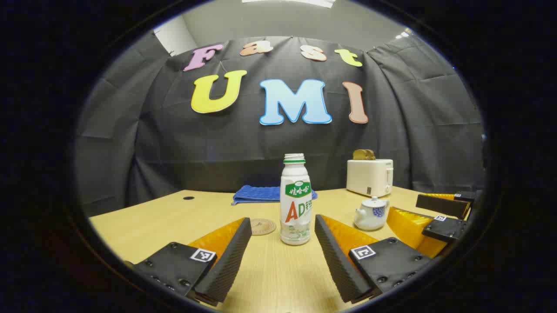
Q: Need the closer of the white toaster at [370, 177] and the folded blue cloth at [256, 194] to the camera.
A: the white toaster
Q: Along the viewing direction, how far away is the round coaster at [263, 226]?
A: roughly 13.3in
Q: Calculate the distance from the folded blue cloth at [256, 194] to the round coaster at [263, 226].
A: roughly 9.1in
